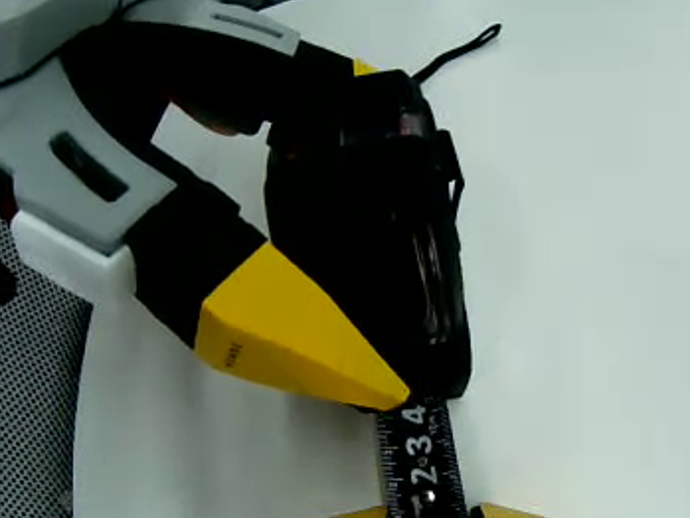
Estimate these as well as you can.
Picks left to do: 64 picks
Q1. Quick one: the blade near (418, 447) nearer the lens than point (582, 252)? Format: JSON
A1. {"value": true}

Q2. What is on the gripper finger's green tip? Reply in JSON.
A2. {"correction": "The finger's tip is yellow, not green.", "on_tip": "small dark printed lettering"}

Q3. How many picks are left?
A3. There are 64 picks left to do.

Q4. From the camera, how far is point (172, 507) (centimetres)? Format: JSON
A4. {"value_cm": 13.8}

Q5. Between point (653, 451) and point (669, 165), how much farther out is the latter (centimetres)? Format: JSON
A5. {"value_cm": 6.1}

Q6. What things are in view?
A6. Tape measure, robot gripper, white surface, dark mesh

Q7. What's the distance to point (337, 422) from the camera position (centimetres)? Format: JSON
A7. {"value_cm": 13.9}

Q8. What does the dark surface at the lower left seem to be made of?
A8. It seems to be made of a woven mesh.

